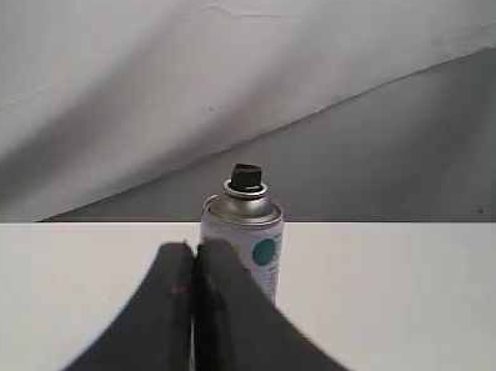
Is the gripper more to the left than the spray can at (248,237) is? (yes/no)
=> Yes
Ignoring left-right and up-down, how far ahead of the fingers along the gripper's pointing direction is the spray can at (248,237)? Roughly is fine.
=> 0.27 m
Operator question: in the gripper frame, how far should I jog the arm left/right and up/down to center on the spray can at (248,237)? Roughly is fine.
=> Right: 0.04 m, down: 0.13 m
